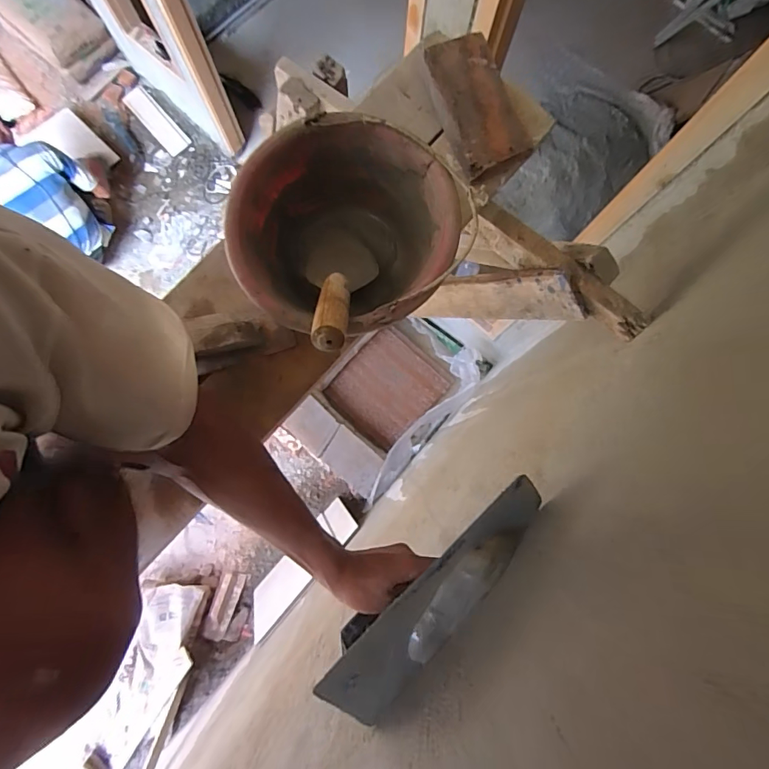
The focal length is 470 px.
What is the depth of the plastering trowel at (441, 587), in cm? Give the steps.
Edges: (530, 479), (332, 707)
Physical size ≈ 31.8 cm
Size in pixels = √((530 − 332)² + (707 − 479)²) = 302 px
Depth = focal length × physical size / size in pixels = 470 × 31.8 / 302 = 49.5 cm
